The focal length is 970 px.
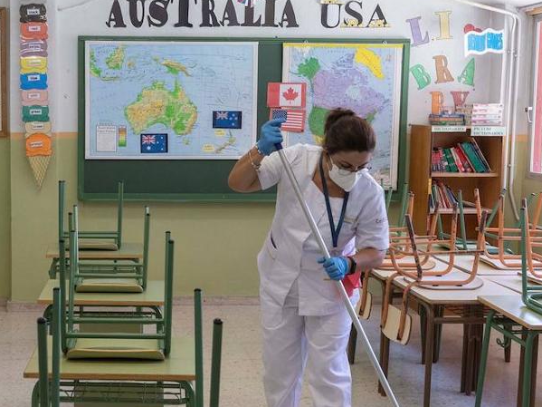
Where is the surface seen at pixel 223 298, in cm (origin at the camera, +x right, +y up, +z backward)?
(-34, -68, -696)

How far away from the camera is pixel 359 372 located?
5.13 m

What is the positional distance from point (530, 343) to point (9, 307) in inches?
156

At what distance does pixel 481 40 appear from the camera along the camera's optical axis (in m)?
6.86

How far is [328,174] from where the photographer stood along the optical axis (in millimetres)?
3494

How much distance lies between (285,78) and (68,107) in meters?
1.52

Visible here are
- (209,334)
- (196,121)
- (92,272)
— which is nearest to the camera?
(92,272)

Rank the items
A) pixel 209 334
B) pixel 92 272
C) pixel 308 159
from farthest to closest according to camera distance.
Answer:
pixel 209 334
pixel 92 272
pixel 308 159

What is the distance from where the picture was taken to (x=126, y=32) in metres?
6.67

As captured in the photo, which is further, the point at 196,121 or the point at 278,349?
the point at 196,121

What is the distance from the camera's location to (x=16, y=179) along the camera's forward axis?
6556 millimetres

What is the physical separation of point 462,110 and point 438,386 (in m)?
2.46

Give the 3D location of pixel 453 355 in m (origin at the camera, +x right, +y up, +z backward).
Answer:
(1.04, -0.87, -5.58)

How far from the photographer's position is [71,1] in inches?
260

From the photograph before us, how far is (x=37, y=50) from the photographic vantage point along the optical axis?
642 cm

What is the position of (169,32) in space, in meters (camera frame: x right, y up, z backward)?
(-0.70, 1.18, -6.72)

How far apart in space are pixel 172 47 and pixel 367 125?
3.56 meters

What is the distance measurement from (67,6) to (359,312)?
120 inches

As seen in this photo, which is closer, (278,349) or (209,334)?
(278,349)

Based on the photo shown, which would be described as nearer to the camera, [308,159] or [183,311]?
[308,159]

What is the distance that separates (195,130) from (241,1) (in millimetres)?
966

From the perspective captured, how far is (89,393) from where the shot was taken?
9.12 feet

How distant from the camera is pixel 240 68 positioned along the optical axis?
267 inches
